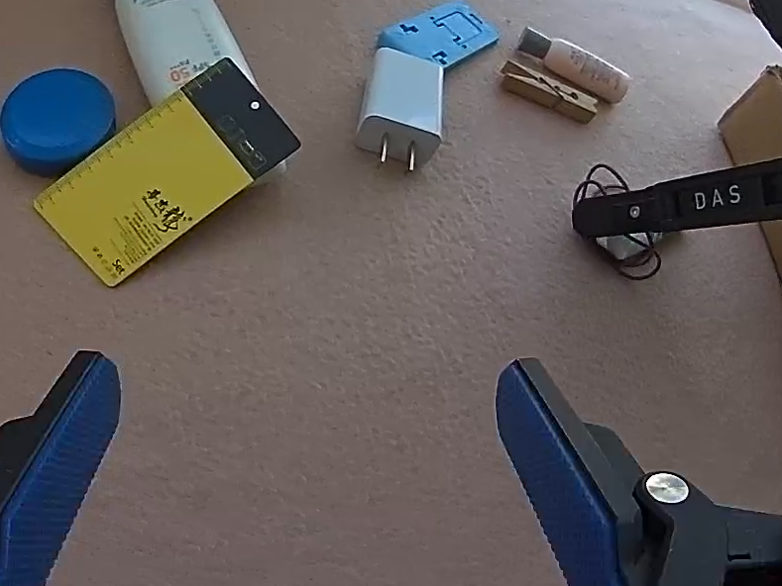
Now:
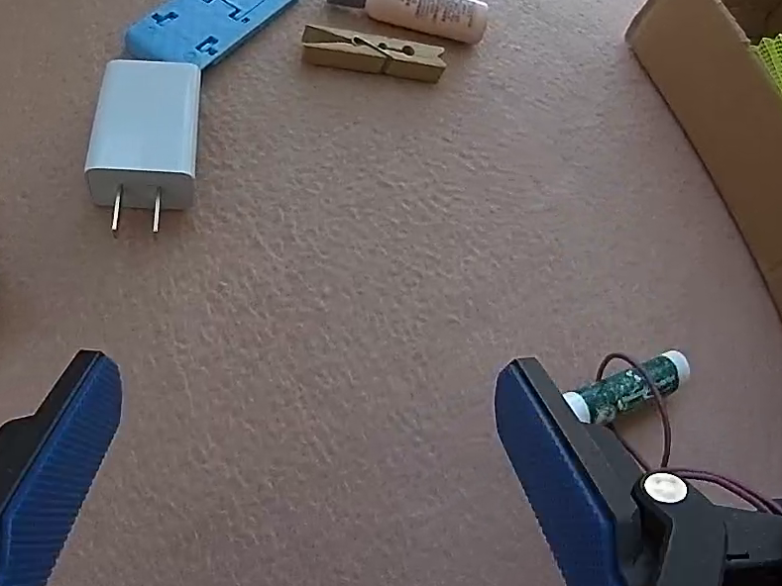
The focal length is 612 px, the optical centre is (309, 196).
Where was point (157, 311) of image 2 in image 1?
[395, 226]
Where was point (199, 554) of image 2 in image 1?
[405, 402]
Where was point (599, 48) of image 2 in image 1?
[696, 127]
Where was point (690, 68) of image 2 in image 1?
[762, 153]
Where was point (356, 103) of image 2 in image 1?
[533, 123]
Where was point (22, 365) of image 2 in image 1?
[291, 242]
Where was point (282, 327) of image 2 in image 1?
[478, 257]
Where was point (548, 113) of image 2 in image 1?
[657, 163]
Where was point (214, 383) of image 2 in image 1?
[431, 283]
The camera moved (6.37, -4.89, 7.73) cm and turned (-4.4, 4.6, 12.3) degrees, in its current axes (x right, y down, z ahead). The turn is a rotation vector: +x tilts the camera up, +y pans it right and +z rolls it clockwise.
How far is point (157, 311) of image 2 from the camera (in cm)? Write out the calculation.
Match in image 1: (395, 226)
Lens distortion: small
Corrected for the turn = (395, 226) rotated by (4.4, -4.6, -12.3) degrees = (345, 166)
Shift in x = 345 - 157 = 188 px
Pixels from centre = 345 - 309 = 36 px
Depth = (focal length * move right - pixels from centre * move ahead) / shift = (612 * 6.37 - 36 * 7.73) / 188 = (3898.44 - 278.28) / 188 = 3620.16 / 188 = 19.3 cm
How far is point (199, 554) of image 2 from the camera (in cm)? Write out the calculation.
Match in image 1: (405, 402)
Lens distortion: too large to triangulate
Estimated depth ≈ 15.0 cm
